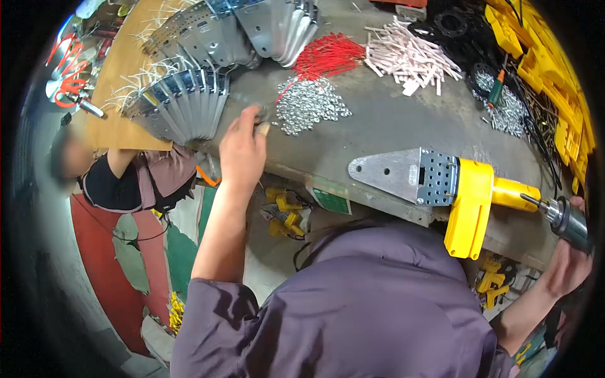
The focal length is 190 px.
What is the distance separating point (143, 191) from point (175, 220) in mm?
1335

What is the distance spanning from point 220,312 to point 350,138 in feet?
0.93

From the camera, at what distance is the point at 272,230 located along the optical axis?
1.23 meters

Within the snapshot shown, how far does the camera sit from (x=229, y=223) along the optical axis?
10.86 inches

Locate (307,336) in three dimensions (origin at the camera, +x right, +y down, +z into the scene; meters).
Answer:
(0.002, 0.130, 0.146)

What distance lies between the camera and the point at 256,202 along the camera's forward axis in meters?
1.32

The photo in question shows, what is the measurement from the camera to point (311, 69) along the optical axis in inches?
10.07

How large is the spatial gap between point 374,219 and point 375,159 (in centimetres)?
16.9

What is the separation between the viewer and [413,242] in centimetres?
26.5

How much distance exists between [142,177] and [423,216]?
97.7cm

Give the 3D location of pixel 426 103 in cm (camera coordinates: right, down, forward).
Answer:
(16.4, -12.8, 20.4)

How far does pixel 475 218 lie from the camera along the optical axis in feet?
0.49

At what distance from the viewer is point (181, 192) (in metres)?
0.87

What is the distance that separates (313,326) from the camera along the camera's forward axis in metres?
0.15

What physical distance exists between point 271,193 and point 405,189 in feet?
3.45

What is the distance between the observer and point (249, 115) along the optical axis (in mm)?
234

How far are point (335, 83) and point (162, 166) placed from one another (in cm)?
86.7

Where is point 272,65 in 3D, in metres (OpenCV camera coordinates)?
(-0.062, -0.241, 0.292)
